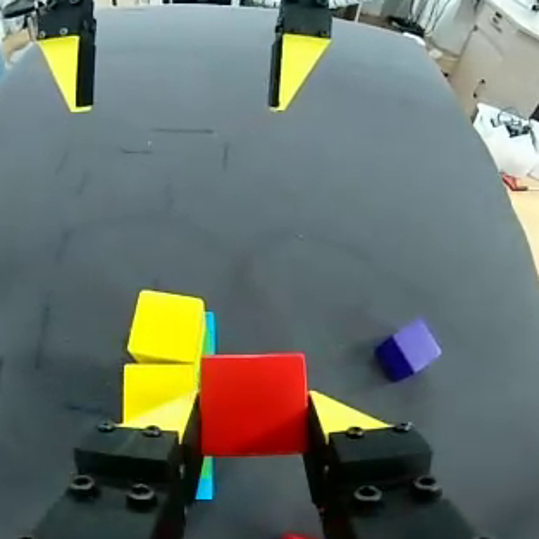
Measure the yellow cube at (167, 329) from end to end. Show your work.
Actual size ≈ 3.2 cm
Edges: (132, 324), (202, 334)
Size in the image = √((202 - 132)² + (334 - 324)²) = 71 px
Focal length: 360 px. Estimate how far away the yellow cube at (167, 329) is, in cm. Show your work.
Depth = focal length · actual size / size in the image = 360 · 3.2 / 71 = 16.2 cm
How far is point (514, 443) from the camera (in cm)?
21.7
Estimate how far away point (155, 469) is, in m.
0.063
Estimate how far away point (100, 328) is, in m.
0.240
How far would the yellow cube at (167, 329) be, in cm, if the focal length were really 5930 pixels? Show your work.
Depth = focal length · actual size / size in the image = 5930 · 3.2 / 71 = 267.3 cm
